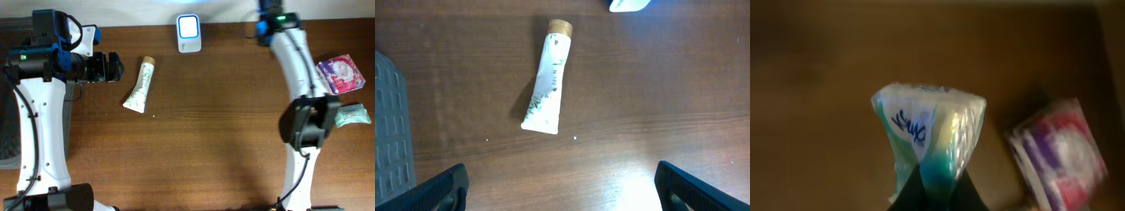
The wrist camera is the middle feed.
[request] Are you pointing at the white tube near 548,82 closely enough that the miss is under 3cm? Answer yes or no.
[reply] No.
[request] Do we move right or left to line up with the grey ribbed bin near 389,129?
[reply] Left.
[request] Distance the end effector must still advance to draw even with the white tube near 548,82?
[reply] Approx. 26.5cm.
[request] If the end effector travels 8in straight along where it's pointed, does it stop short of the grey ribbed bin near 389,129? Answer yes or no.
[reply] No.
